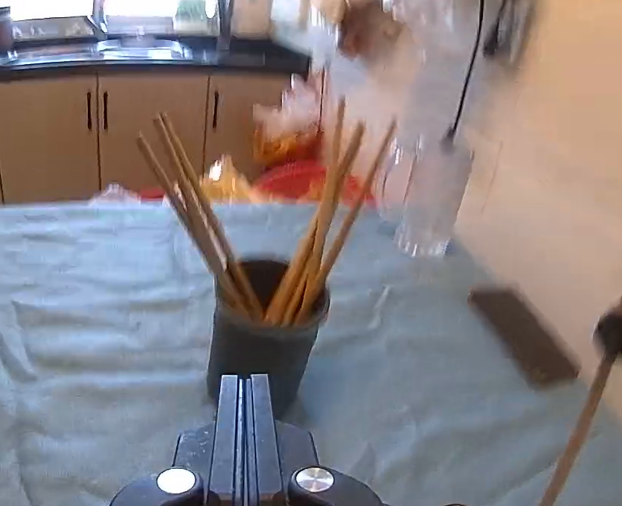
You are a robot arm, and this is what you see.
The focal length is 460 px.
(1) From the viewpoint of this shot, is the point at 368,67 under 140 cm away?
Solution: yes
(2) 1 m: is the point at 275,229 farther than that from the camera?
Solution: no
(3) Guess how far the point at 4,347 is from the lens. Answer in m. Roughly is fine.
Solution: It's about 0.32 m away.
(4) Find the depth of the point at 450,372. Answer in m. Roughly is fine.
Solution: About 0.42 m from the camera.
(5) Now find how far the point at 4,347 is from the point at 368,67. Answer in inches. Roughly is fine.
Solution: I'd say 41 in.
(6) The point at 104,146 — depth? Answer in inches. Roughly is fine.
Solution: Depth: 54 in.
